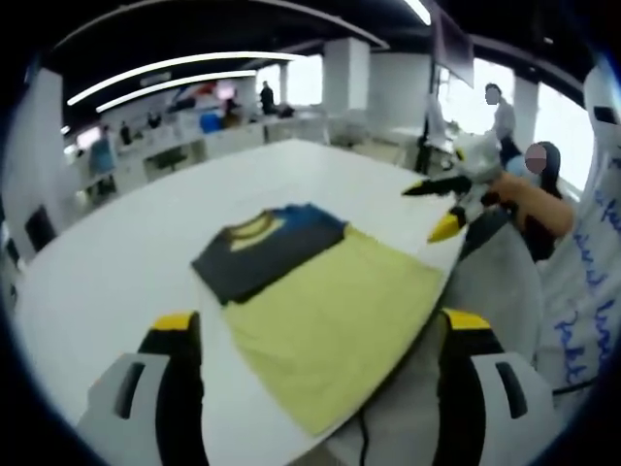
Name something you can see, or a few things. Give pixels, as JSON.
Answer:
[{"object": "white counter", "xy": [116, 252]}]

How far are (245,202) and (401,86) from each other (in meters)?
5.018

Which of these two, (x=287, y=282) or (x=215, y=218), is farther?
(x=215, y=218)

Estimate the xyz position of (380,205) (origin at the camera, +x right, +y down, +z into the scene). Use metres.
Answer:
(0.186, -0.066, 0.595)

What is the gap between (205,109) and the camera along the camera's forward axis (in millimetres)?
4387

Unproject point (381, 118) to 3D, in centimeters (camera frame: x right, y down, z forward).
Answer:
(158.1, -269.3, 446.8)

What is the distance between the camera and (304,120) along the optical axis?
2660mm

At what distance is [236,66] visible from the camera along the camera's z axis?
13.945 ft

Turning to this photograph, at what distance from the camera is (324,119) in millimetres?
2689

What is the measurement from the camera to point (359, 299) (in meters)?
0.327

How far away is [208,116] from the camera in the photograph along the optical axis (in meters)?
1.969

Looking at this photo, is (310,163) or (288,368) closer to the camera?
(288,368)

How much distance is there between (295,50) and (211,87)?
2.521 m

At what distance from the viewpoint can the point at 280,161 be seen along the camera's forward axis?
0.933 m

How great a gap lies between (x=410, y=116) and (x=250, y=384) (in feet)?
17.093

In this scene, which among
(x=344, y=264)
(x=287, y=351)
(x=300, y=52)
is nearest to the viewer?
(x=287, y=351)

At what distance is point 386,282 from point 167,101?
252.00 inches

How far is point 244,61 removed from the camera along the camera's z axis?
419.2 centimetres
